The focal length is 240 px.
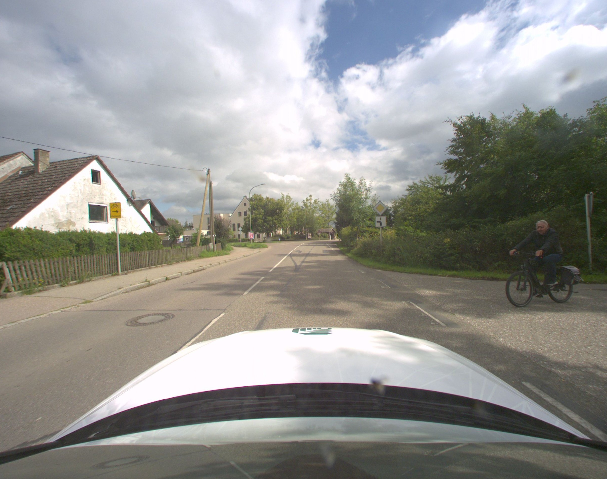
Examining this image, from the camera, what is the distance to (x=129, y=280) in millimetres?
8609

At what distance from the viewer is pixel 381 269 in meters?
11.0

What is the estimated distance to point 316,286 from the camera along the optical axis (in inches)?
289

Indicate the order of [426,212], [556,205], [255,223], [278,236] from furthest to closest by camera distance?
[278,236] → [255,223] → [426,212] → [556,205]

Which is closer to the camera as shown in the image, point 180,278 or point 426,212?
point 180,278

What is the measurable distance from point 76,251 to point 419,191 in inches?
995

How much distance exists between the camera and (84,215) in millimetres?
15402

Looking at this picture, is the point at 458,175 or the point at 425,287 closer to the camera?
the point at 425,287

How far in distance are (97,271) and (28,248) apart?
1.99m

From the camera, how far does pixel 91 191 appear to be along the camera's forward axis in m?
15.8

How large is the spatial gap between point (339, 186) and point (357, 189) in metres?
1.54

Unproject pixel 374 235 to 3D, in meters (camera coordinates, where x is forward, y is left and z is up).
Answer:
(17.23, -5.14, 0.25)

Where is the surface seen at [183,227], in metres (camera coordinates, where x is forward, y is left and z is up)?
(33.31, 16.22, 1.65)

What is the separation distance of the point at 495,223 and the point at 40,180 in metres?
26.2

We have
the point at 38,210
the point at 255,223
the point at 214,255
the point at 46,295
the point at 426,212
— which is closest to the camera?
the point at 46,295

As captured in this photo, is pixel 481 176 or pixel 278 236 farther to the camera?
pixel 278 236

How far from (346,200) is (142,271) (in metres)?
13.8

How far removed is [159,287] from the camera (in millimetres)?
7873

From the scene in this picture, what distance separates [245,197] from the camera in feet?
249

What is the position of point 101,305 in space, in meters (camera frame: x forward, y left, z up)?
(5.76, 4.68, -1.52)

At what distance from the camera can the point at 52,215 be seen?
45.8 feet

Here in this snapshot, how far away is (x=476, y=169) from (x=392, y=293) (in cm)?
1000

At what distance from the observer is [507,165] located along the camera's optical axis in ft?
35.5
